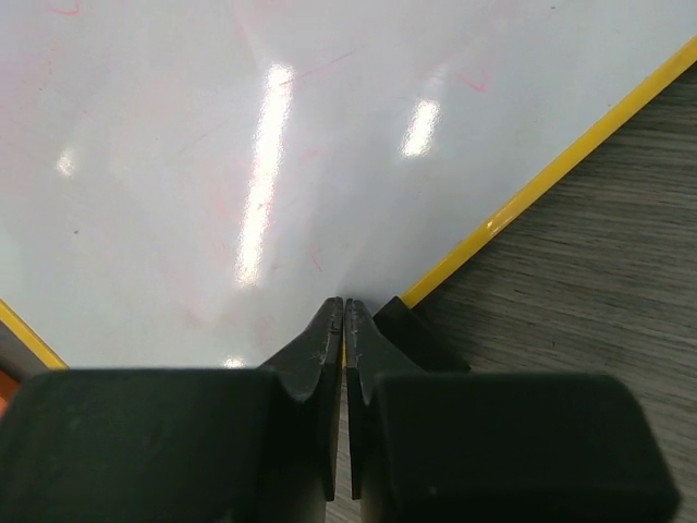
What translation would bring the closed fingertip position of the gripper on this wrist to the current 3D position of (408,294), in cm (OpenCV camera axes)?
(2.4, -0.6, 0.2)

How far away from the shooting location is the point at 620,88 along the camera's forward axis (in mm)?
135

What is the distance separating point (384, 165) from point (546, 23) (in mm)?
67

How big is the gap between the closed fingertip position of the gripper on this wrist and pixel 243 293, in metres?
0.04

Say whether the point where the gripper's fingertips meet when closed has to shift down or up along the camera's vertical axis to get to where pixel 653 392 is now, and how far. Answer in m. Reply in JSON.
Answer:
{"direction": "down", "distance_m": 0.025}

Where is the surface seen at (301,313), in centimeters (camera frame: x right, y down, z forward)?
(-1.9, 2.0, 16.4)

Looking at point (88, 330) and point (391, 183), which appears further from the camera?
point (88, 330)

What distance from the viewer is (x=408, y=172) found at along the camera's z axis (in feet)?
0.48

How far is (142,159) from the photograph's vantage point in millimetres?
173

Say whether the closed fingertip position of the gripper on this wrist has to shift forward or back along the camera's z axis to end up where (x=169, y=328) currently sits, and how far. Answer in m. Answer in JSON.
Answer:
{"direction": "forward", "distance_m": 0.030}

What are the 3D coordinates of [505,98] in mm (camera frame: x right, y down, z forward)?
(51, -53, 139)

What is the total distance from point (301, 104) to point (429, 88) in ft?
0.15

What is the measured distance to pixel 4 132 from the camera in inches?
7.33

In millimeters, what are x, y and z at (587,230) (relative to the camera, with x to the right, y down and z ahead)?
(88, -11, 156)

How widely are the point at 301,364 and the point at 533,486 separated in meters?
0.06

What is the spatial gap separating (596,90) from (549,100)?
0.048 ft

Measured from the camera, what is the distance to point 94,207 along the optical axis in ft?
0.60

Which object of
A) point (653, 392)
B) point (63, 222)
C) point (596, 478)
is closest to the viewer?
point (596, 478)

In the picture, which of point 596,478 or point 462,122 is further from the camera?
point 462,122

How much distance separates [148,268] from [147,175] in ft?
0.13

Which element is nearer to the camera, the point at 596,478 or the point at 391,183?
the point at 596,478

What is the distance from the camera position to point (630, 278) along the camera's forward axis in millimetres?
148

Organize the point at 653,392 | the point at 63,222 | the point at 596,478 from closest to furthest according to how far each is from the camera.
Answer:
the point at 596,478 → the point at 653,392 → the point at 63,222

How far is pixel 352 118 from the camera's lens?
0.489 feet

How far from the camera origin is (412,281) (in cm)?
15.4

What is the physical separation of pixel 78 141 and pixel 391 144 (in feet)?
0.44

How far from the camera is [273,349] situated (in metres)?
0.17
